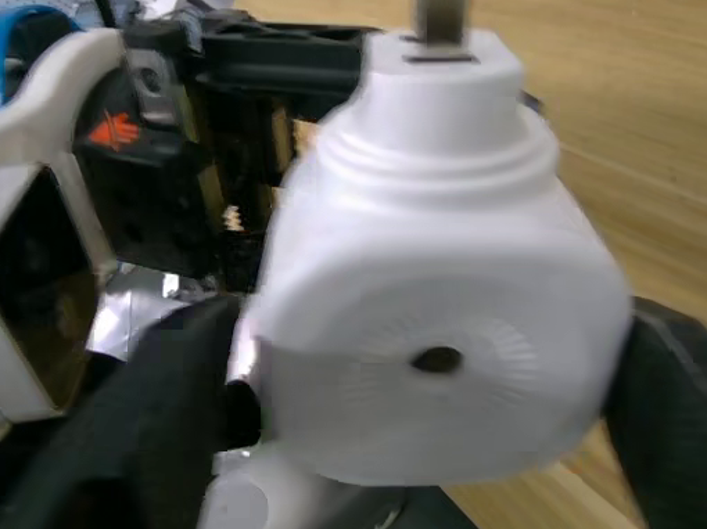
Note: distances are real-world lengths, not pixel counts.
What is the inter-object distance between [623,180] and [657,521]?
228 mm

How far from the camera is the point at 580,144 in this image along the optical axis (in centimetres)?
28.7

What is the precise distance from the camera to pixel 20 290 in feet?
0.319

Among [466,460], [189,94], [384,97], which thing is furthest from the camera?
[189,94]

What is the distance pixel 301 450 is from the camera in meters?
0.095

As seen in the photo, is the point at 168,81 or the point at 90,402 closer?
the point at 90,402

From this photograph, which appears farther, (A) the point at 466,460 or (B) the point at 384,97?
(A) the point at 466,460

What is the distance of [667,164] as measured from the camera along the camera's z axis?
0.258 m

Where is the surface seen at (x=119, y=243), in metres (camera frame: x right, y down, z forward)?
(-0.061, -0.006, 0.141)

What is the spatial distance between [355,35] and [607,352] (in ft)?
0.264

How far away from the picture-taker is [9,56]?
0.450 feet

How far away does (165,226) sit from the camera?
5.08 inches

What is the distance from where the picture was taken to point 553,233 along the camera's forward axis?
0.073m

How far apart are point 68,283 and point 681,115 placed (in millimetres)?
274

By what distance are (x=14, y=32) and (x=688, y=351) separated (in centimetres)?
16.4

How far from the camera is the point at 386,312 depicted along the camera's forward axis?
7.7cm

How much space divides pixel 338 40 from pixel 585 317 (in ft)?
0.245

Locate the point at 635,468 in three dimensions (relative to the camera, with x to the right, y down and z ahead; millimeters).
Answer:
(43, 31, 83)

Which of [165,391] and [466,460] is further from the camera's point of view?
[466,460]

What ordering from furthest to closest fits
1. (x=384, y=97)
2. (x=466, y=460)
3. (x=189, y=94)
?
1. (x=189, y=94)
2. (x=466, y=460)
3. (x=384, y=97)

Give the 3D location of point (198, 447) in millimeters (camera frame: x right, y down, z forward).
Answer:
(-21, 25, 76)

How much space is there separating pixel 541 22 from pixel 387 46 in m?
0.292

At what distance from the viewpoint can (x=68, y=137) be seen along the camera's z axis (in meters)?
0.125
